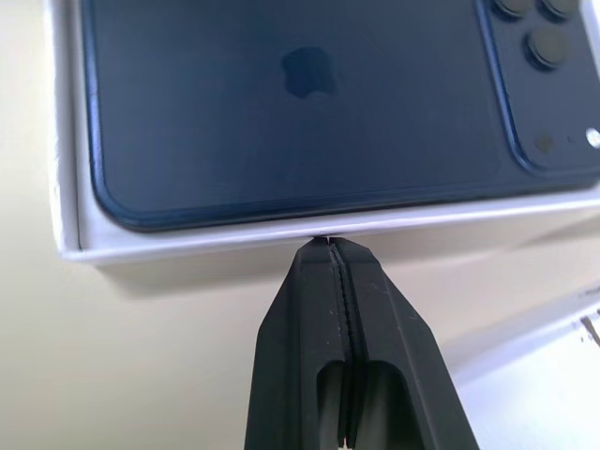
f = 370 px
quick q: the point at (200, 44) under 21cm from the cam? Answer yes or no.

yes

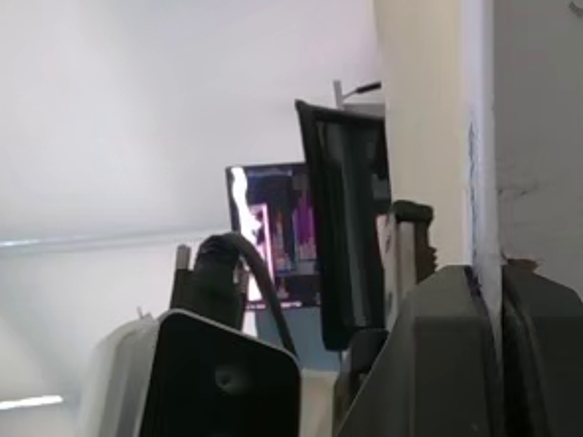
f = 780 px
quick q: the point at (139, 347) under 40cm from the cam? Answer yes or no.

yes

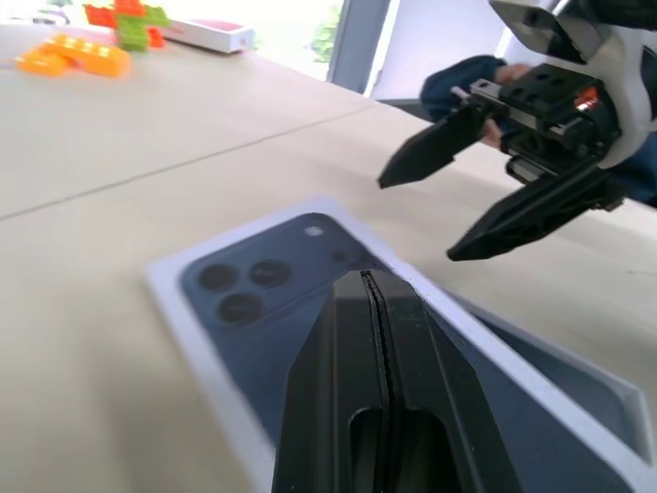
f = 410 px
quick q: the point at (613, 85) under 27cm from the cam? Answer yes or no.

yes

